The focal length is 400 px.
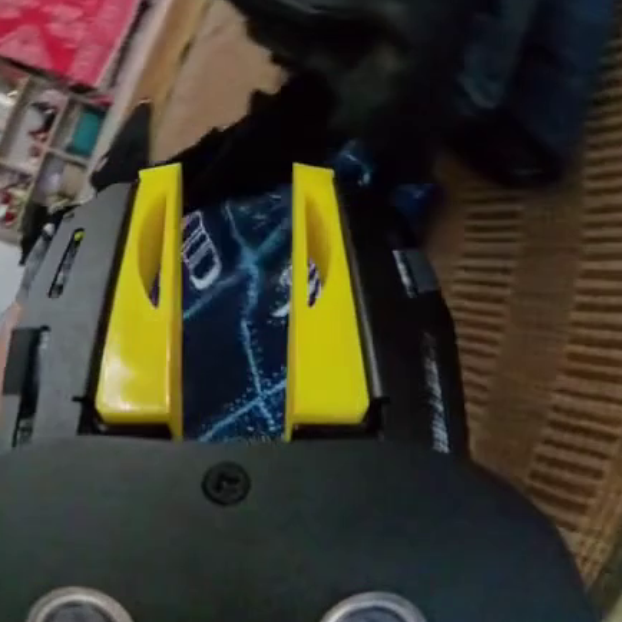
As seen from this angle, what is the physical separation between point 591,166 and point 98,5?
9.934 feet

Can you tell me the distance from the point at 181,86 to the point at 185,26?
35.0 cm

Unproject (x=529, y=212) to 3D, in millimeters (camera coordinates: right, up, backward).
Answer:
(111, 41, -188)

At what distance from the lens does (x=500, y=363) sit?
19.3 centimetres

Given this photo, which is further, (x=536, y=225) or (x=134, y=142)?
(x=134, y=142)

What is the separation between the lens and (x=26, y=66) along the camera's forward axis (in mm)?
1893

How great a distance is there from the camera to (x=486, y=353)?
7.85 inches

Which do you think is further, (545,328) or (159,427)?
(545,328)

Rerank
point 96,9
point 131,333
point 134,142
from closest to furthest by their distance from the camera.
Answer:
point 131,333 < point 134,142 < point 96,9

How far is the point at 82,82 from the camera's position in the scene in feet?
6.694

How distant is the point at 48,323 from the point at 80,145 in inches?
118.65

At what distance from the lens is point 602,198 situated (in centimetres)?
15.9

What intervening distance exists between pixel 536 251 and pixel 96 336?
0.622 feet

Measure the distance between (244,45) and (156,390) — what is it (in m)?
0.606

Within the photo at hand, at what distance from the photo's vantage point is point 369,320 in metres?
0.082

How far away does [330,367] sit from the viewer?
75 mm

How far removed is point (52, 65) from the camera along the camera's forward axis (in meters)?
1.913

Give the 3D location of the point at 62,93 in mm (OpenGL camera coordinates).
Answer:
(-1748, 1430, -2180)

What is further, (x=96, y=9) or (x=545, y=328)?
(x=96, y=9)

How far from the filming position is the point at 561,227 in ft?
0.573

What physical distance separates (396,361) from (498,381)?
13.9 centimetres

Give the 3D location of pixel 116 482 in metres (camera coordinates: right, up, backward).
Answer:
(-0.025, -0.025, -0.051)

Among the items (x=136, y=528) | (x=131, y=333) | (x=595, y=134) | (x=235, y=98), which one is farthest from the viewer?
(x=235, y=98)
